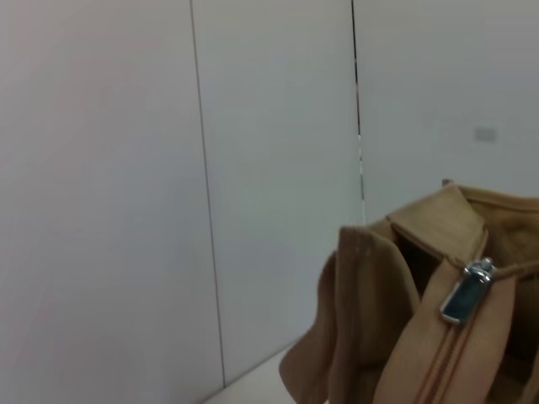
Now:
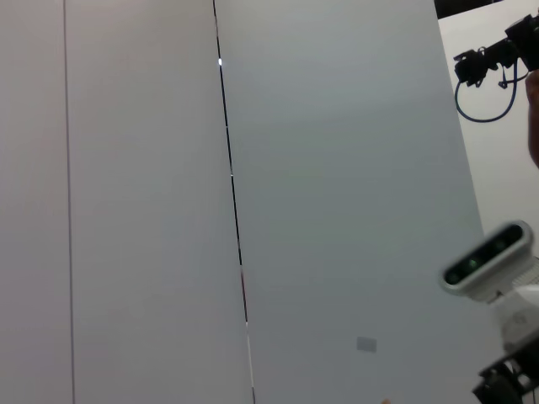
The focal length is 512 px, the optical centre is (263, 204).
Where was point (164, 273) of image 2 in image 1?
[281, 54]
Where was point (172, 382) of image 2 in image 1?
[288, 158]
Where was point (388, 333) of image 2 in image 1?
[512, 124]
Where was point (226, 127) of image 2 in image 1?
out of view
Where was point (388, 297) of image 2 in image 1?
[518, 86]
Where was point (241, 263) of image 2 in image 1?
[356, 53]
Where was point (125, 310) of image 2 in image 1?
[245, 84]
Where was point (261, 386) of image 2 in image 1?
[370, 174]
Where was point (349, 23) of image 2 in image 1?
out of view
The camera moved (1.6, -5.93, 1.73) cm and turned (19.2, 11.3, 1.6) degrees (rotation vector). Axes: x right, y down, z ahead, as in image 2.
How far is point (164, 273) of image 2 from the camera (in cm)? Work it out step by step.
In image 1: (281, 54)
Lens distortion: small
Without the rotation = (281, 54) rotated by (-19.2, -11.3, -1.6) degrees = (178, 230)
Parallax in y = 230 − 273 = -43 px
Pixels from centre = 230 − 204 = 26 px
Depth = (focal length × move down − pixels from centre × move ahead) / parallax = (512 × (-5.93) − 26 × 1.73) / (-43) = (-3036.16 − 44.98) / (-43) = -3081.14 / (-43) = 71.7 cm
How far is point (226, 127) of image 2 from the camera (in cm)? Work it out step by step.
In image 1: out of view, so can't triangulate
Depth ≈ 98.7 cm
